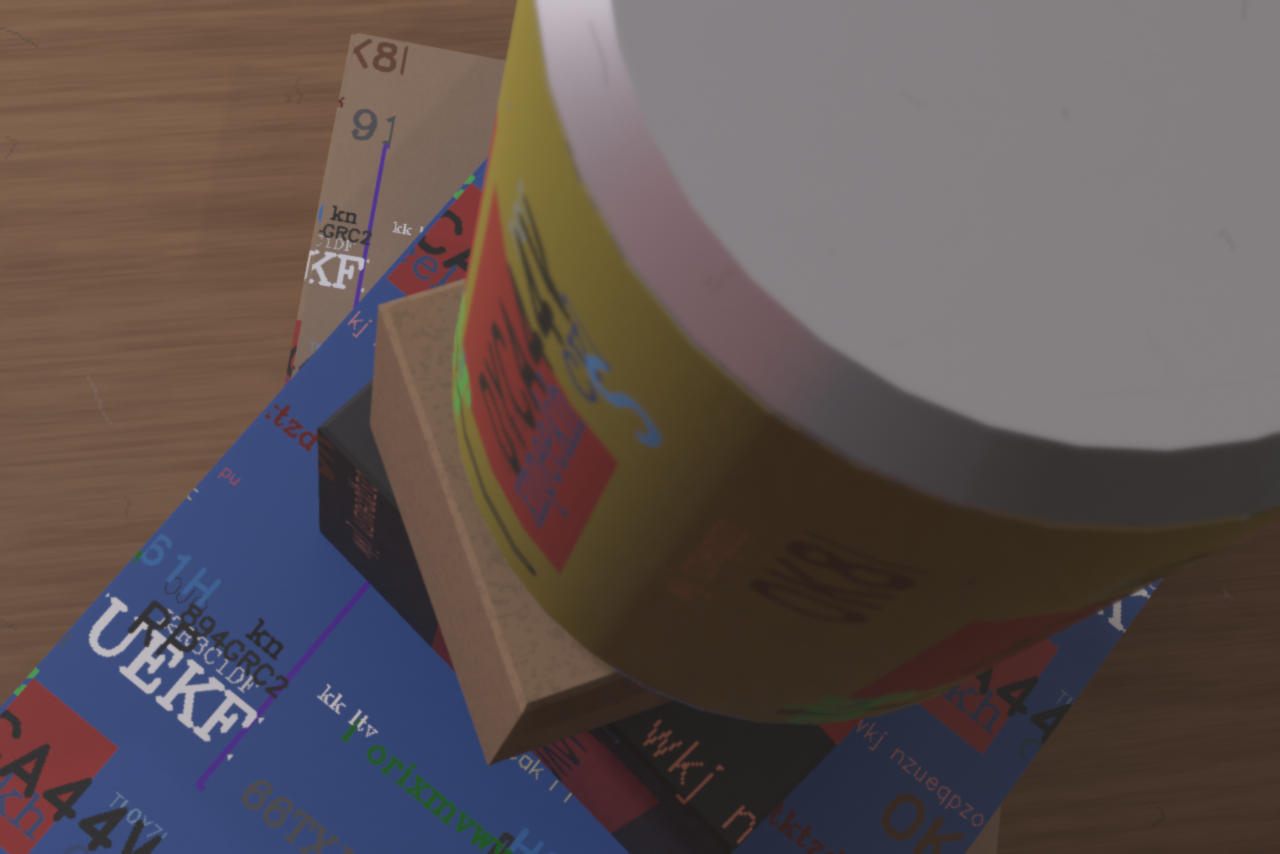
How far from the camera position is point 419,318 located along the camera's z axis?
0.251m

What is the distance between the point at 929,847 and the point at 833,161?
24.5 cm

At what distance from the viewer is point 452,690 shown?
0.366 meters

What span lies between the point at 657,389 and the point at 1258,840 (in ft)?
1.001

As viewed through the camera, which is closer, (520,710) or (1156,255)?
(1156,255)

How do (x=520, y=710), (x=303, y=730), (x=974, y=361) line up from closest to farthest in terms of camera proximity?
1. (x=974, y=361)
2. (x=520, y=710)
3. (x=303, y=730)

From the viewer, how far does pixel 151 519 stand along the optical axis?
1.360 feet

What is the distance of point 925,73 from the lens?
14.5 centimetres

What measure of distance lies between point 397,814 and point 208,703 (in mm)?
35

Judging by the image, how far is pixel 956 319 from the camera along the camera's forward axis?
14.1 cm

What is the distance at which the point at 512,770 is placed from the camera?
364 mm

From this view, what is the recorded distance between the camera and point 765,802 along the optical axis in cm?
29.8

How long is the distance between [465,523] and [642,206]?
0.108 meters

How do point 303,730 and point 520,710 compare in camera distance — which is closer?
point 520,710

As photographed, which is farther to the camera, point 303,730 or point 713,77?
point 303,730

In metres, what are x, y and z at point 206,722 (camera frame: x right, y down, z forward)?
(-0.068, 0.047, 0.359)

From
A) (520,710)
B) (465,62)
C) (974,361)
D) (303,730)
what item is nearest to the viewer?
(974,361)

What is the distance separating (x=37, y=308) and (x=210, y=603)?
8.7cm

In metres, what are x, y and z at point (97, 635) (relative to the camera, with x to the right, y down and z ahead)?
(-0.086, 0.033, 0.360)

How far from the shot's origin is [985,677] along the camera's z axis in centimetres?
37.8

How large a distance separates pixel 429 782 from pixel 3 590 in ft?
0.318

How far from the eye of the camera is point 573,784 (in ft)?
1.165

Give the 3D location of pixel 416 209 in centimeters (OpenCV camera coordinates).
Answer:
(-4.0, -3.9, 40.9)
